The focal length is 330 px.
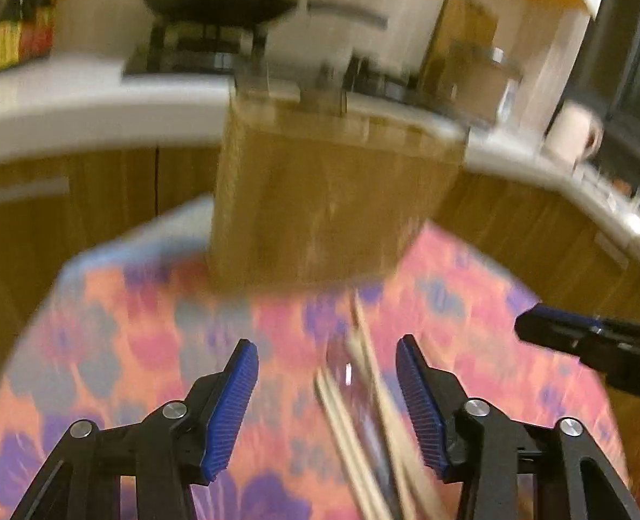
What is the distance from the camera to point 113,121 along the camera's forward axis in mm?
262

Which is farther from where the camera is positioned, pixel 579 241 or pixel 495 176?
pixel 579 241

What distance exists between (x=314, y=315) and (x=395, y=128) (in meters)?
0.170

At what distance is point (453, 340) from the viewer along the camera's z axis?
29.0 cm

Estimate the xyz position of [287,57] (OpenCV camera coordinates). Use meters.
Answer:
(-0.098, -0.595, 0.841)

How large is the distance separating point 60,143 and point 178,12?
32.6 centimetres

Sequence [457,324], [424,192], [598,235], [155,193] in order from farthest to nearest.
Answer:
[598,235] > [155,193] > [457,324] > [424,192]

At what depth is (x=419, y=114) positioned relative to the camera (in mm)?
542

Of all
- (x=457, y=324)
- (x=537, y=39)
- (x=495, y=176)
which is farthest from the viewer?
(x=537, y=39)

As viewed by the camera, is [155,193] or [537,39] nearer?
[155,193]

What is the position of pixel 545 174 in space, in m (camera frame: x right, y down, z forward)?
(0.619, -0.238, 0.735)

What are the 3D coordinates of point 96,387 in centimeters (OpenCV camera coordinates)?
(-14.1, 7.9, 16.3)

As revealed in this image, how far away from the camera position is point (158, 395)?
0.578 ft

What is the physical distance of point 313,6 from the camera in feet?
1.699

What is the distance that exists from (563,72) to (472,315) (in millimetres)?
1555

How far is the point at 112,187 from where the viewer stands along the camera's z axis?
320 millimetres

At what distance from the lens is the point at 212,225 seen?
250 mm

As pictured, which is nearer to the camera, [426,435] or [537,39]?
[426,435]

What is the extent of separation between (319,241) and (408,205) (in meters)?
0.080

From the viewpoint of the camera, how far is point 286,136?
17.4cm

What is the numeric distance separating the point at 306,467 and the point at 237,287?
0.463 ft

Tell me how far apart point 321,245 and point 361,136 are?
0.299 feet

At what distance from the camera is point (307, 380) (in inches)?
8.64
